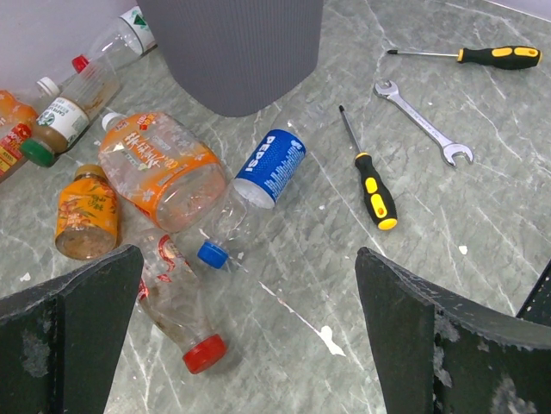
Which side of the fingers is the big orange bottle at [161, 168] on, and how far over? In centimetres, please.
left 10.8 cm
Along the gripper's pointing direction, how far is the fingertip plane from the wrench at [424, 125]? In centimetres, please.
about 31.4 cm
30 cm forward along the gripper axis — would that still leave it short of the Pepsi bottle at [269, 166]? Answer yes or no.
no
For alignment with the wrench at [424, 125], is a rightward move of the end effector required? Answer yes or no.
yes
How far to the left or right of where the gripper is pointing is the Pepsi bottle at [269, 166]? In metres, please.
right 0.011 m
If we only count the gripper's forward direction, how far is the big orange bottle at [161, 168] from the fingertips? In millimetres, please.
about 212 mm
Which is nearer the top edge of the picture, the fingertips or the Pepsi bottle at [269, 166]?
the Pepsi bottle at [269, 166]
